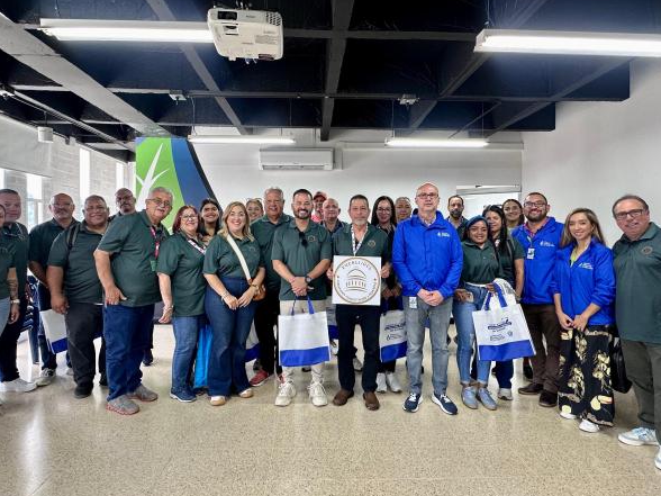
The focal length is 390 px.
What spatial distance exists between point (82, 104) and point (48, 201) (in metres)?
2.07

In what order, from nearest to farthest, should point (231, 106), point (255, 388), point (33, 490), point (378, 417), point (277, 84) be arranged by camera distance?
point (33, 490) < point (378, 417) < point (255, 388) < point (277, 84) < point (231, 106)

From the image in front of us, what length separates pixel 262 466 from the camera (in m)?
2.48

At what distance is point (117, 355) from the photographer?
318cm

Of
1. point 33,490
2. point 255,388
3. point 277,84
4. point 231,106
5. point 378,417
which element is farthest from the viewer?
point 231,106

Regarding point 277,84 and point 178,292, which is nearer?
point 178,292

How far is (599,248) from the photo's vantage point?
9.53 feet

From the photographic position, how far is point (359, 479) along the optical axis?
236 centimetres

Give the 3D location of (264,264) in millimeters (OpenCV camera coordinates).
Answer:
(-611, 153, 3560)

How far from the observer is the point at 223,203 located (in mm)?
7464

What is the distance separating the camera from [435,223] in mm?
3158

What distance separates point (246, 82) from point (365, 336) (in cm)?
323

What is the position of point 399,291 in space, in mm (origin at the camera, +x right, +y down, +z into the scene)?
(619, 393, 3523)

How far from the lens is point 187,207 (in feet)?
11.1

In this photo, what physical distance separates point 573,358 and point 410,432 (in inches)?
55.5

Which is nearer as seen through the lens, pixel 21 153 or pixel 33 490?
pixel 33 490

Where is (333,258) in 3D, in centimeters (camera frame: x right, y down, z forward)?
(2, 8, 329)

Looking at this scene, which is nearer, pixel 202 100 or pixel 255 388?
pixel 255 388

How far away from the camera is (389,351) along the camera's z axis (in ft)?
11.4

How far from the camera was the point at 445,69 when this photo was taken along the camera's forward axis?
4399 mm

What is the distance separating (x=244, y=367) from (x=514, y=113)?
508cm

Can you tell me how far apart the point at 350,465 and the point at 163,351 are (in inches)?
132

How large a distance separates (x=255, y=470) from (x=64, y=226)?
298cm
